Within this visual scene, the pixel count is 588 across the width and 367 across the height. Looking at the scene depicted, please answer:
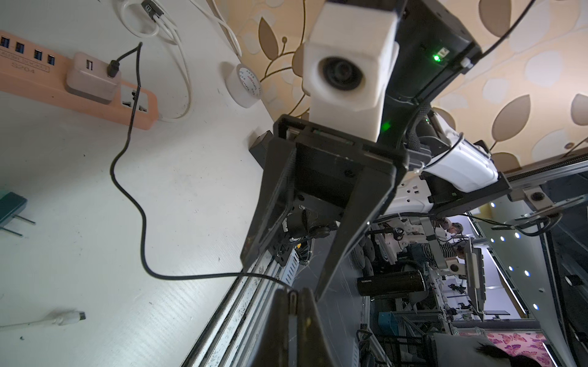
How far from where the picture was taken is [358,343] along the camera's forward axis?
66.3 centimetres

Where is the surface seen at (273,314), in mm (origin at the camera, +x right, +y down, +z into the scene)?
(-7, 45, 75)

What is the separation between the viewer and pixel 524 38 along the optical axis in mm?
460

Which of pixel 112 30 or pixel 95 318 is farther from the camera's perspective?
pixel 112 30

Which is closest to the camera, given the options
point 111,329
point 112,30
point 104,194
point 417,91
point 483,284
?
point 417,91

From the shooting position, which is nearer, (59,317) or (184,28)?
(59,317)

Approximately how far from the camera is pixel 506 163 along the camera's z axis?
0.583 meters

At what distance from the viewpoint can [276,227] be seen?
0.160 meters

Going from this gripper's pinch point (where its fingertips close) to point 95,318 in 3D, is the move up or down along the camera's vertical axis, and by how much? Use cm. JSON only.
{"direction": "down", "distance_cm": 8.7}

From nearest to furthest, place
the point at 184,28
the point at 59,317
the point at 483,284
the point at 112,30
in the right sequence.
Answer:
the point at 59,317, the point at 112,30, the point at 184,28, the point at 483,284

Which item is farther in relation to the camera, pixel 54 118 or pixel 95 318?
pixel 54 118

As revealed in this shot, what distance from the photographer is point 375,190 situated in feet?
0.432

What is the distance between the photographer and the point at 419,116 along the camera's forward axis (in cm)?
19.8

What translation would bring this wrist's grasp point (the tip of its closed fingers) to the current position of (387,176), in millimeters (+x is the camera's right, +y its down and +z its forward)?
(61, -54, 37)

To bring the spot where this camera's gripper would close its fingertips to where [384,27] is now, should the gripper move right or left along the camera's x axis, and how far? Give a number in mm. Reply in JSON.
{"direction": "right", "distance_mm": 39}

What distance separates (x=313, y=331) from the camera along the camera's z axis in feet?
0.221

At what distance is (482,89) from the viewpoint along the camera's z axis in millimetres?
525

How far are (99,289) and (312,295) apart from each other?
0.908 feet

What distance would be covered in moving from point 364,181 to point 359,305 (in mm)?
783

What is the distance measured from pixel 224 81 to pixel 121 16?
0.211m

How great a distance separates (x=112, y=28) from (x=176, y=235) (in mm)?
331

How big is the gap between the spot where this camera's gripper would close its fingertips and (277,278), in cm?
39.3

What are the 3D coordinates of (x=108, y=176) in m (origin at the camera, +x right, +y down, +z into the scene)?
(-0.242, -0.008, 0.269)

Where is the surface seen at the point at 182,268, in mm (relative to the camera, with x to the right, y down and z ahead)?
(-165, 121, 308)

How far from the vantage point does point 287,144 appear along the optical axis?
150 mm

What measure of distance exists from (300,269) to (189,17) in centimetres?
64.2

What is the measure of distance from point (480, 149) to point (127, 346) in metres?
0.520
